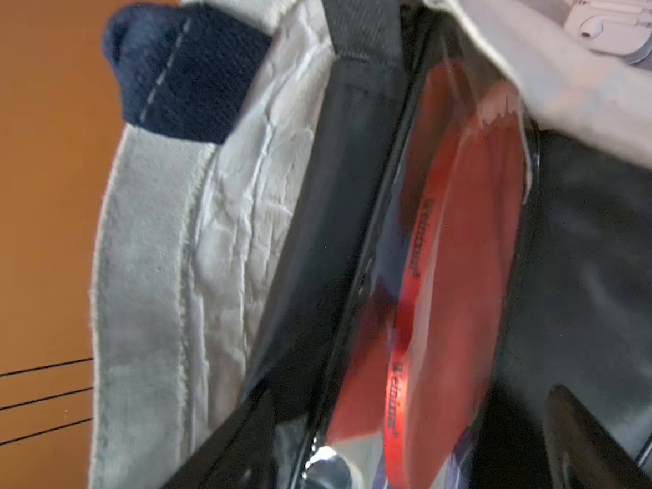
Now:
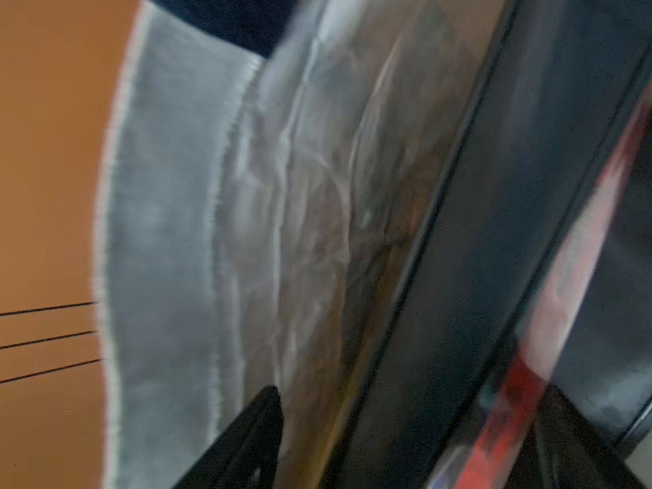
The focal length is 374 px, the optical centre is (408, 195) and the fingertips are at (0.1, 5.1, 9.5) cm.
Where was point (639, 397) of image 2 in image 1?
[632, 448]
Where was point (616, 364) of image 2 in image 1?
[607, 414]
